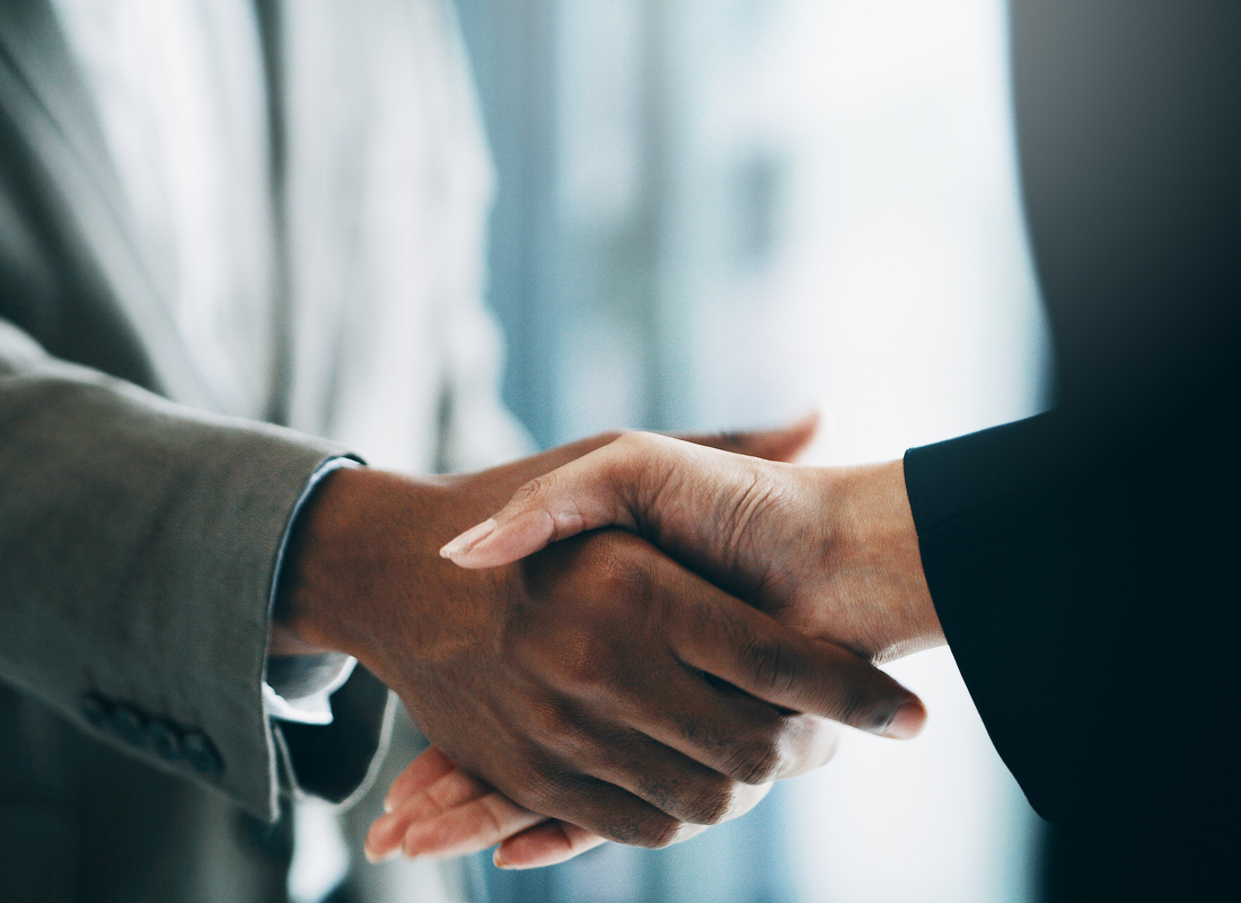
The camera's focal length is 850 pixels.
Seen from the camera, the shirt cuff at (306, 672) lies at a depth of 26.1 centimetres.
